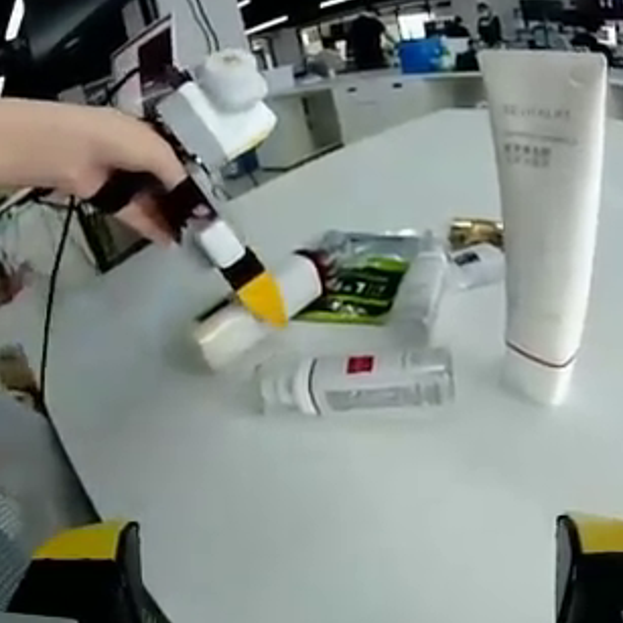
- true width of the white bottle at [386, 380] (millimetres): 32
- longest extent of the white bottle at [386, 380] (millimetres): 117
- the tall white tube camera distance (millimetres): 143
